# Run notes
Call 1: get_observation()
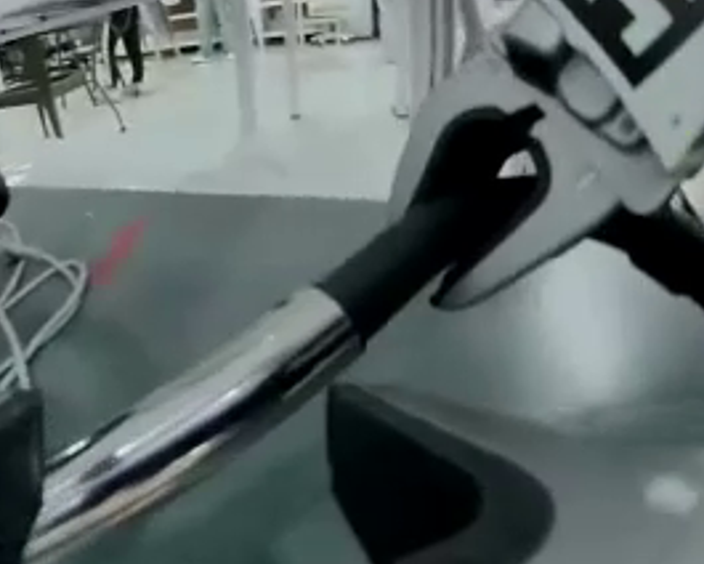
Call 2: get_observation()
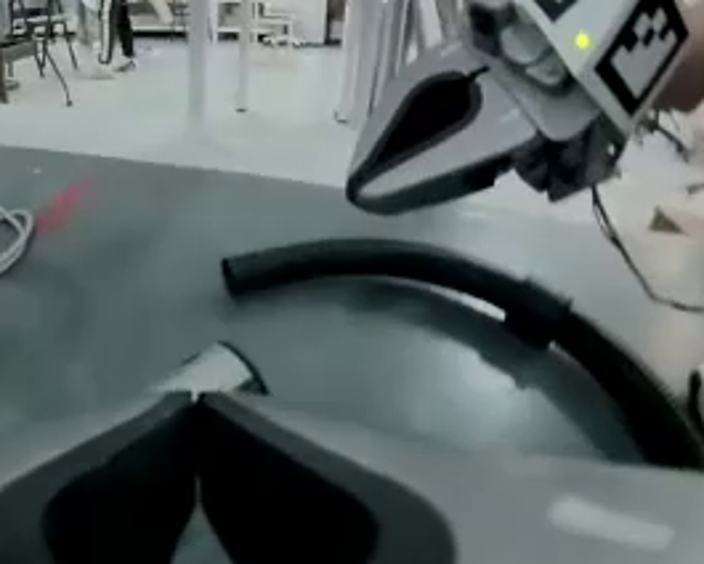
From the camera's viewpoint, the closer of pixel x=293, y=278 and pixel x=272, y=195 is pixel x=293, y=278.
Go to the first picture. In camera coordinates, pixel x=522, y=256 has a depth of 0.19 m.
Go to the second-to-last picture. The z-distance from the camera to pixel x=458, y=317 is 0.36 m.
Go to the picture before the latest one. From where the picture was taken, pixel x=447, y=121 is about 0.20 m away.
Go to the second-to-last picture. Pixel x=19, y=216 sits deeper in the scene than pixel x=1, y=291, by 0.12 m.
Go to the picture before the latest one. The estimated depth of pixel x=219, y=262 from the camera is 0.39 m.
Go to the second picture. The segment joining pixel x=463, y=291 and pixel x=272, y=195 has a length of 0.24 m.
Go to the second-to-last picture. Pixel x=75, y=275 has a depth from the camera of 0.35 m.
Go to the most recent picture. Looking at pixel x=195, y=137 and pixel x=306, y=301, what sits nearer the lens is pixel x=306, y=301.
